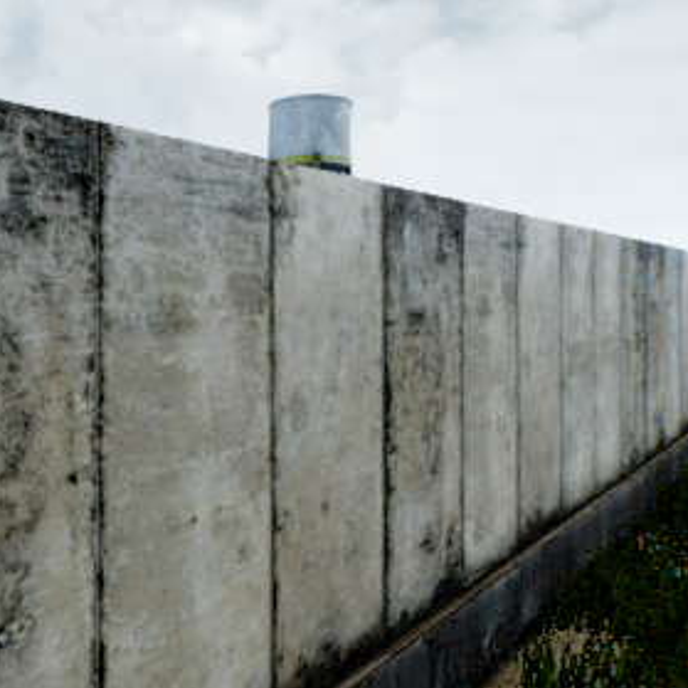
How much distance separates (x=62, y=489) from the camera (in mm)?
2933

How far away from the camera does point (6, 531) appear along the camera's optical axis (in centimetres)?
271

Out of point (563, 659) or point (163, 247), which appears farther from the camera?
point (563, 659)

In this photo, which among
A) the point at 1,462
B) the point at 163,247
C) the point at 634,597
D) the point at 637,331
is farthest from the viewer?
the point at 637,331

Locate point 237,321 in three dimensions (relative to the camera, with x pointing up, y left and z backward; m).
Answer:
(0.11, 0.54, -3.86)

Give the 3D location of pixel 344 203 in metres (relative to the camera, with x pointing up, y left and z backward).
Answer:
(0.84, 0.03, -4.70)

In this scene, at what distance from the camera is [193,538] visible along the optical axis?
3630mm

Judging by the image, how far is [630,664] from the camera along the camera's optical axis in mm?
6679

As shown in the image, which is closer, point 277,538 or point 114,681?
point 114,681

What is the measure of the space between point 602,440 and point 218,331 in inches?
279

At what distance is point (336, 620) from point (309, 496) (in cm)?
83

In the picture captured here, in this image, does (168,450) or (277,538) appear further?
(277,538)

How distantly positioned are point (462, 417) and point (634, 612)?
2712 millimetres

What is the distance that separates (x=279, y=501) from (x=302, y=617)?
0.71 m

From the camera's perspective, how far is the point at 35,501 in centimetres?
282

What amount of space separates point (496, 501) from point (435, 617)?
136cm

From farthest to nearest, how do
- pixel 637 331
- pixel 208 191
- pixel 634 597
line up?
1. pixel 637 331
2. pixel 634 597
3. pixel 208 191

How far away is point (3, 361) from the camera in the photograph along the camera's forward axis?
2662mm

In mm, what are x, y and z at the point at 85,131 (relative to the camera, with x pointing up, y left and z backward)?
(841, 1025, -2942)

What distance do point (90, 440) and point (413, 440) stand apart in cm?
293

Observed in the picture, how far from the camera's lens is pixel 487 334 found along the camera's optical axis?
22.0 ft

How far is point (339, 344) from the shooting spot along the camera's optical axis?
15.4ft

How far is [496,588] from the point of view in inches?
272
